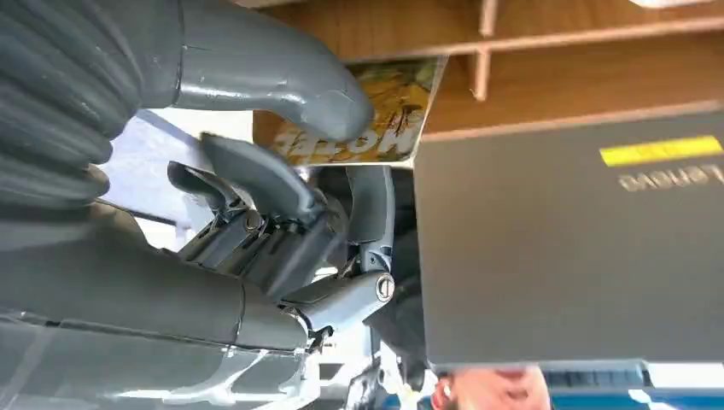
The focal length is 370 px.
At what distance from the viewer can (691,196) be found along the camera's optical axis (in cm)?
25.2

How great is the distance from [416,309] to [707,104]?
0.446m

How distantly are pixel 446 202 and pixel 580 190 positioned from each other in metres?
0.097

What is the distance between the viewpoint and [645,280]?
236mm

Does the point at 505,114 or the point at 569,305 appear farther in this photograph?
the point at 569,305

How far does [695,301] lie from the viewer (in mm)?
225

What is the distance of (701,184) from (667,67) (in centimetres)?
16.6

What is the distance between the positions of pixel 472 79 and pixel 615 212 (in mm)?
180

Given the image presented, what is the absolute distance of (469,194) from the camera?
0.294 meters

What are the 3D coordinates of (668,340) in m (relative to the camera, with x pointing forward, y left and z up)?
(0.220, -0.184, -0.080)

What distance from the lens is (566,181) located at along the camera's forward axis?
27.8 centimetres

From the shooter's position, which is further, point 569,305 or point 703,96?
point 569,305

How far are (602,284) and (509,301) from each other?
6.1cm

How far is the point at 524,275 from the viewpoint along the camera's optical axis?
25.7 cm

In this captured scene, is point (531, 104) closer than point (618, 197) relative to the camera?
Yes

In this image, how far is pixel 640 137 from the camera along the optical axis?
27.8cm

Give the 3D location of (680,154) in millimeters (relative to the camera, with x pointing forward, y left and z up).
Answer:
(266, -231, 39)

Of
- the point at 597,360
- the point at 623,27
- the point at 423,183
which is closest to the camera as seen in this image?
the point at 623,27

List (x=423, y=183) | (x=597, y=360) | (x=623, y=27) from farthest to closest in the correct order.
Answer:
(x=423, y=183), (x=597, y=360), (x=623, y=27)

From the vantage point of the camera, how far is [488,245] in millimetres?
273

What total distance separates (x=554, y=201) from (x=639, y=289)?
7.8 cm

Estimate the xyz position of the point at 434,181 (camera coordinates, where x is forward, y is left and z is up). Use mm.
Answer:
(306, -60, 22)

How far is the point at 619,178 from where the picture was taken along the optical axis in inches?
10.60
